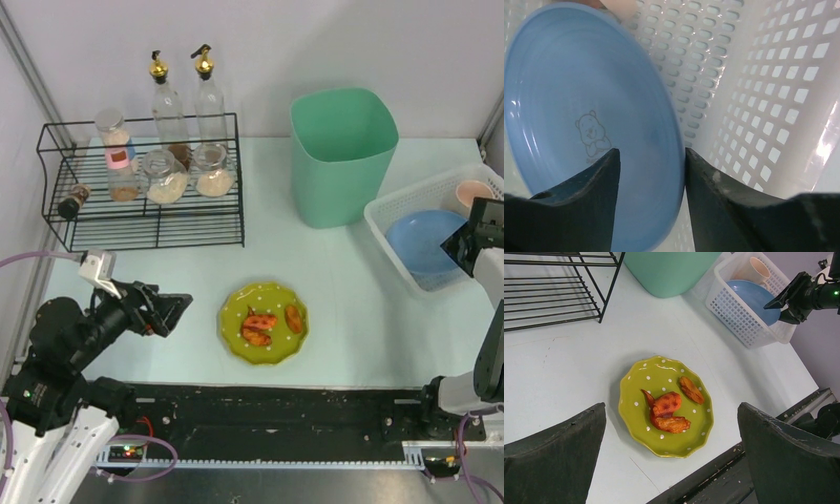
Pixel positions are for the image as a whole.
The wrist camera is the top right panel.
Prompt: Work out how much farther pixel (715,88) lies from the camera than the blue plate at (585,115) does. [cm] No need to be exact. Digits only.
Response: 3

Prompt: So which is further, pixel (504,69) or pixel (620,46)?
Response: pixel (504,69)

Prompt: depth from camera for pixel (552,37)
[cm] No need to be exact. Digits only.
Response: 15

